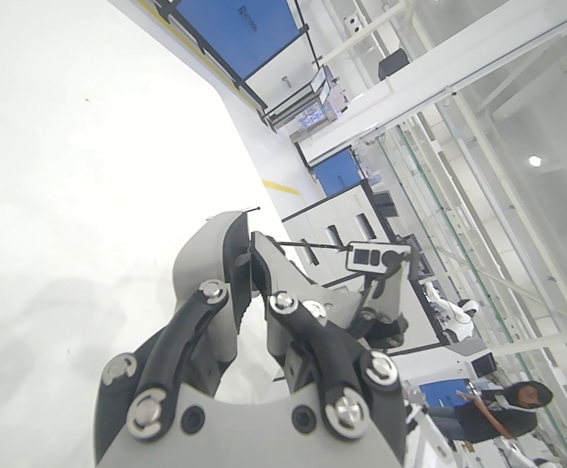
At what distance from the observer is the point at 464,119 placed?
4.027 meters

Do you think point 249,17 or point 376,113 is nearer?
point 249,17

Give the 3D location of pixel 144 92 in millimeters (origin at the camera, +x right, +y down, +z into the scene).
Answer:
(-188, -191, 334)

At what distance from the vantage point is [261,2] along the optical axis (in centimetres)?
211.8

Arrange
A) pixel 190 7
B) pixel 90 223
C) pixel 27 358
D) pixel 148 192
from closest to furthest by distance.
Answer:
pixel 27 358
pixel 90 223
pixel 148 192
pixel 190 7

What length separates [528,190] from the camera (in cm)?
385.7

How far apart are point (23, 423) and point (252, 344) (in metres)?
0.230

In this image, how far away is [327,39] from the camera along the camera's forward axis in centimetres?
393.6

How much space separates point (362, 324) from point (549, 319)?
5296 millimetres

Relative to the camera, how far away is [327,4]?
381.5 centimetres

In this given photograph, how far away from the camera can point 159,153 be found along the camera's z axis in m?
0.311

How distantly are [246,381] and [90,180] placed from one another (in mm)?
251

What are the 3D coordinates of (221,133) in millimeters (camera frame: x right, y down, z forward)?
(-126, -205, 523)

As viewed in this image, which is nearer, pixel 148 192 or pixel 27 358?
pixel 27 358

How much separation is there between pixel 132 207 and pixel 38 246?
9.3cm

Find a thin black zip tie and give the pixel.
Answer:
[312, 245]

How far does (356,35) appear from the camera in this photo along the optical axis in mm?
3809

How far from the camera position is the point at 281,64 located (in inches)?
119.03
